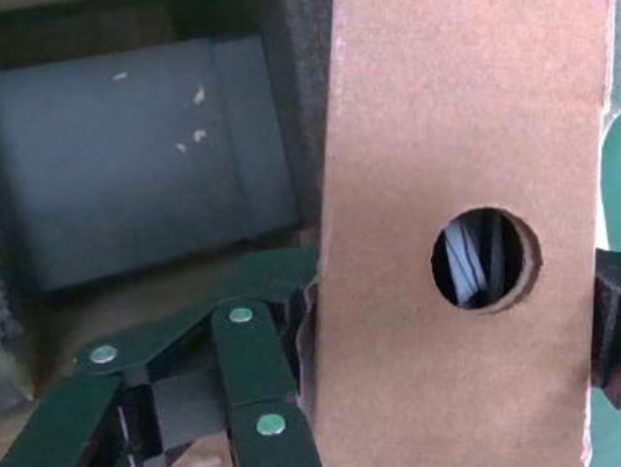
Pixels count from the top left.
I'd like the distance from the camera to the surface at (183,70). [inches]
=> It's 22.1 inches away.
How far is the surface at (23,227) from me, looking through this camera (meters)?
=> About 0.555 meters.
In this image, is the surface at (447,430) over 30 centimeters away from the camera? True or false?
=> False.
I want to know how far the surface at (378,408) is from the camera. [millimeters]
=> Somewhere near 126 millimeters.
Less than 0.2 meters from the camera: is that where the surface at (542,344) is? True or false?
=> True.
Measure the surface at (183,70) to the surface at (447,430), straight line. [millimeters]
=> Looks like 482 millimeters.
